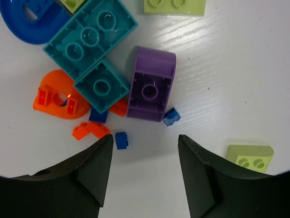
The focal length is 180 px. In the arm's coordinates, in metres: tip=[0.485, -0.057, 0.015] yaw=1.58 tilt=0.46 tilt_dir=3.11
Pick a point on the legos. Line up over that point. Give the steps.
Legos: pixel (93, 43)
Where the gripper would land: (144, 121)
Error right in the image ≈ -0.037 m
Error up in the image ≈ 0.072 m
Image right, in the arm's axes = (cos(yaw), sin(yaw)) = (cos(1.58), sin(1.58)) = (-0.009, 1.000)
Image up, in the arm's axes = (-sin(yaw), cos(yaw)) = (-1.000, -0.009)
Move = error right × image right + error up × image up = -0.037 × (-0.009, 1.000) + 0.072 × (-1.000, -0.009) = (-0.072, -0.038) m
Goal = tip + move = (0.485, -0.057) + (-0.072, -0.038) = (0.413, -0.095) m
Distance to move = √((-0.072)² + (-0.038)²) = 0.081 m
Lined up to begin with (within 0.02 m)? 0.081 ≥ 0.02, so no
